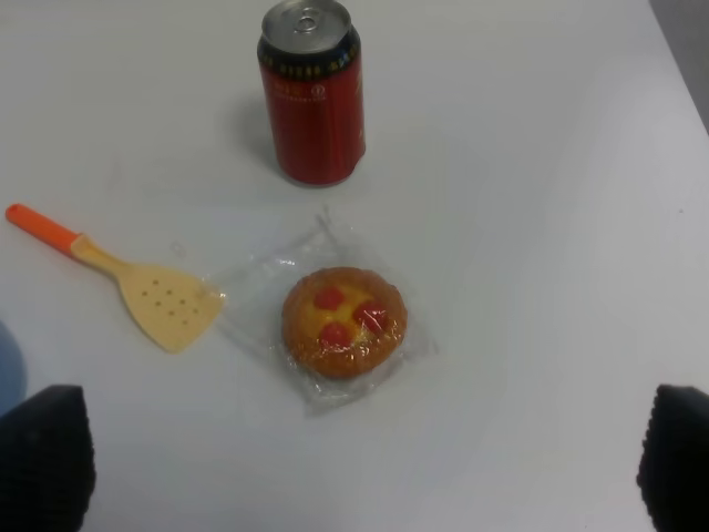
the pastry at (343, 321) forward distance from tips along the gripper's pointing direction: 24.5 cm
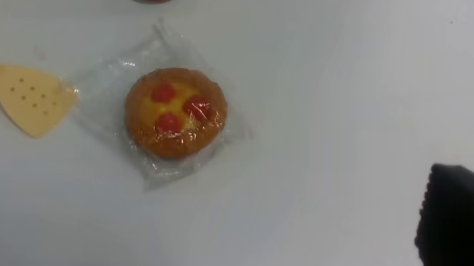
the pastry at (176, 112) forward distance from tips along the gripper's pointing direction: 24.5 cm
